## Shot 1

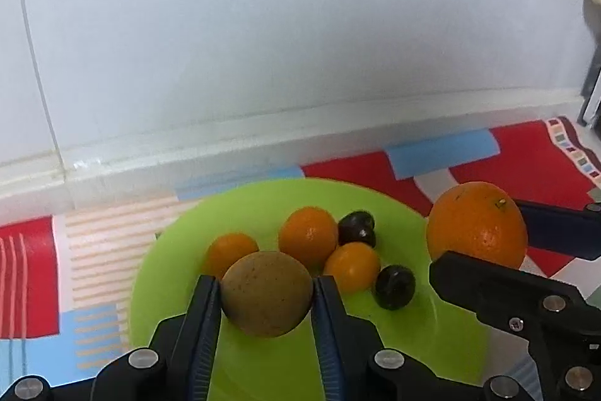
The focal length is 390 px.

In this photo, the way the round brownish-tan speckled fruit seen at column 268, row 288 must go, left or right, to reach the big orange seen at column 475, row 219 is right.
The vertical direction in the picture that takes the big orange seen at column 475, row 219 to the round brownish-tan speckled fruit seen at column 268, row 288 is down.
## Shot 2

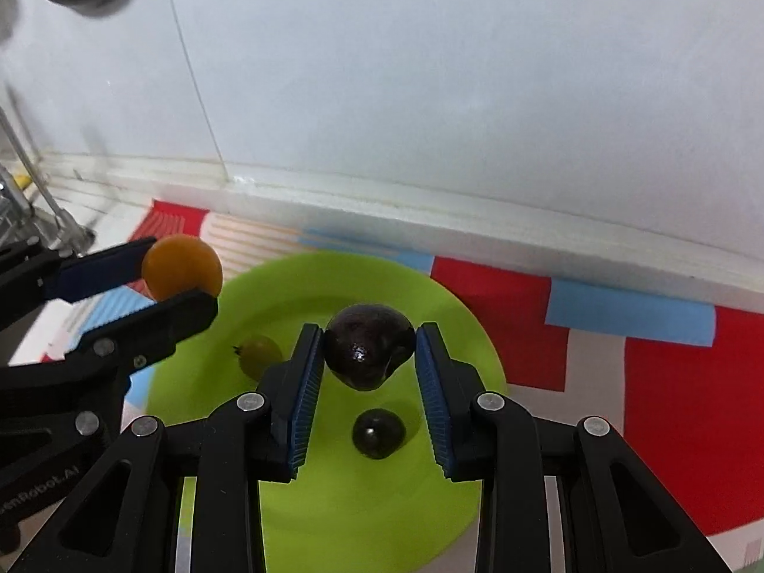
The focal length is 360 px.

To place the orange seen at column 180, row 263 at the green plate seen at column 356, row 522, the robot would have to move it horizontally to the right in the image.
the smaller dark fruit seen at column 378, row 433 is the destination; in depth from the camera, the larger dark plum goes farther
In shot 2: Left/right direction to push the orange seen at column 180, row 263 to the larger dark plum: right.
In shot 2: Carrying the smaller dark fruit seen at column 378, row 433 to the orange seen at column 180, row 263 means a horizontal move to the left in the frame.
